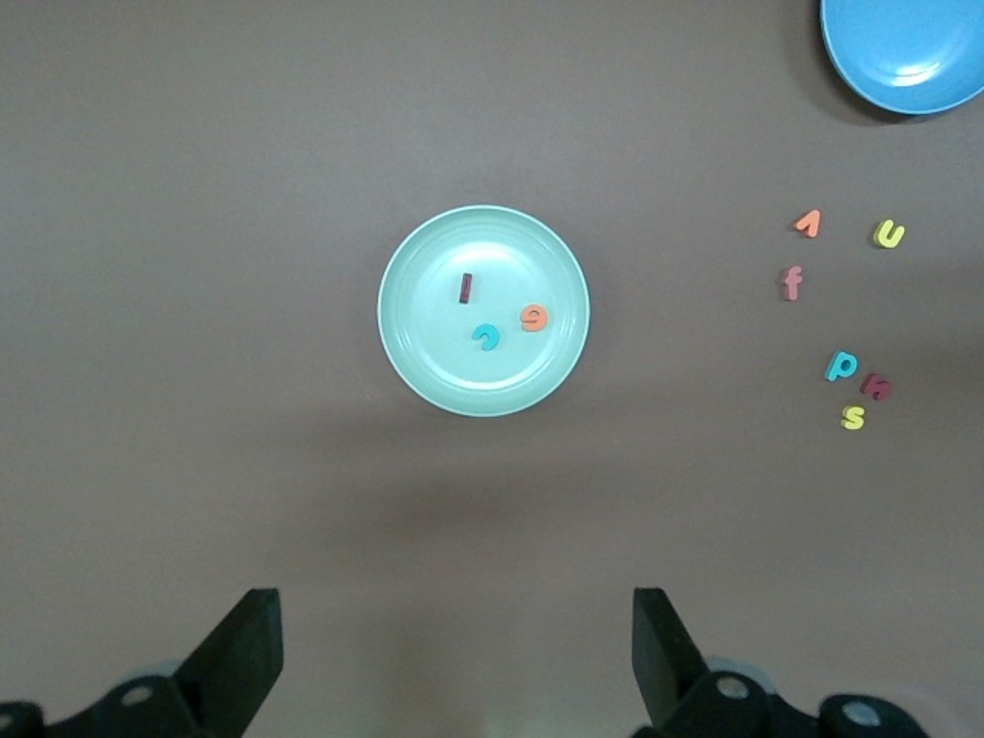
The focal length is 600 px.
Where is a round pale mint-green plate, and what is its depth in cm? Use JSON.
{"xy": [520, 265], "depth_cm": 56.9}
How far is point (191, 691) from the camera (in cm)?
11.1
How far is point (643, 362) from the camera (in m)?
0.599
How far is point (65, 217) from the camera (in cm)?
54.6
